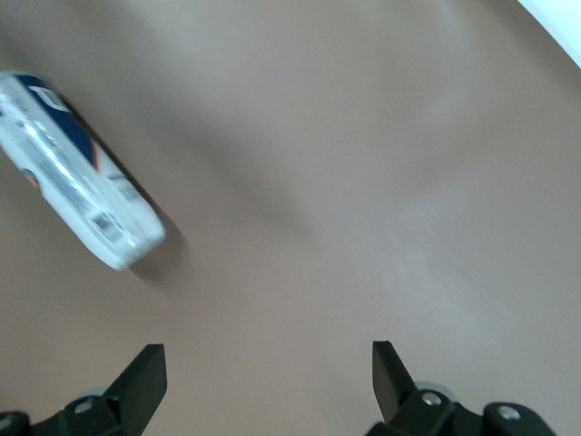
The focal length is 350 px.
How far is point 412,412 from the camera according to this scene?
0.10 m

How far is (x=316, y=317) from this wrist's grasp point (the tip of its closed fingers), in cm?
24.3

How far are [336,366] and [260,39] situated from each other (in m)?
0.37

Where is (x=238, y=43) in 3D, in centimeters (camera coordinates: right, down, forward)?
(-5.9, -19.1, 37.8)

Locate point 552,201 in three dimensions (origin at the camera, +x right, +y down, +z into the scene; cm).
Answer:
(27.8, -2.0, 37.2)

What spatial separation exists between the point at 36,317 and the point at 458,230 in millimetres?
502

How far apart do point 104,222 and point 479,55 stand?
0.42 m

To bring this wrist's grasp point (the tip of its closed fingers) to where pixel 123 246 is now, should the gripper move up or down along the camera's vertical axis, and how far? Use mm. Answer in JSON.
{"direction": "up", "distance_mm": 33}

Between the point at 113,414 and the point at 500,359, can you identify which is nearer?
the point at 113,414

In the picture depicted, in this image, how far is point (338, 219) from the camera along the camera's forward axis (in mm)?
389

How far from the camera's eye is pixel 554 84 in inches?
14.26

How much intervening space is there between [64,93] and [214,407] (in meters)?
0.40

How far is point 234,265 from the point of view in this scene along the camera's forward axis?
1.311 ft

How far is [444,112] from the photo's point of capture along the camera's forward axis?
0.37 metres

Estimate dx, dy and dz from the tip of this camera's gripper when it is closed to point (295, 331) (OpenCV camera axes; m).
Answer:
(0.014, 0.069, 0.238)

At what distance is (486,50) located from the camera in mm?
364

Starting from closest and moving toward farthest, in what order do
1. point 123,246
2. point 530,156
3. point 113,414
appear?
1. point 113,414
2. point 123,246
3. point 530,156

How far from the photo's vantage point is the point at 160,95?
15.23 inches

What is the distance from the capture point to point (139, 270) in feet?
1.33

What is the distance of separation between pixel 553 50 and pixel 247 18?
321 millimetres

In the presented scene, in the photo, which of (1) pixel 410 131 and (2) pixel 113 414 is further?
(1) pixel 410 131

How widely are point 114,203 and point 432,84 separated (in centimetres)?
34.9

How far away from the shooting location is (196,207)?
1.303 feet

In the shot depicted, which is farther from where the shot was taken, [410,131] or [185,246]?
[185,246]

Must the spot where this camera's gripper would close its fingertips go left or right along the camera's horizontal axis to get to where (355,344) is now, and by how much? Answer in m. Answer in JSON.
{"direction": "right", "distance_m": 0.082}

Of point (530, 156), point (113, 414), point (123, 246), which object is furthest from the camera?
point (530, 156)

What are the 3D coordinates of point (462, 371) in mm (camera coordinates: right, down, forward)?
(192, 172, 393)
